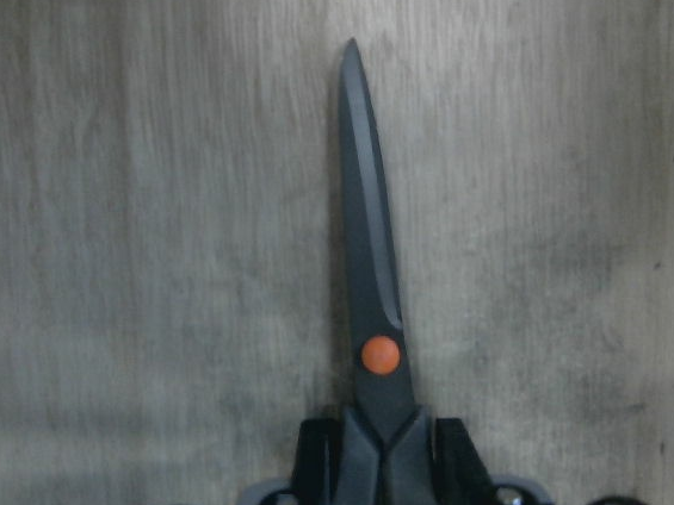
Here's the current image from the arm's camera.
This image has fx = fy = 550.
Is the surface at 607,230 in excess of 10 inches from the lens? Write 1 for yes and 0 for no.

0

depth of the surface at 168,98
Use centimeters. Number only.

13.9

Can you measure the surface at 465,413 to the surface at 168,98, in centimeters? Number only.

11.7

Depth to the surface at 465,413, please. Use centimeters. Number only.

15.6

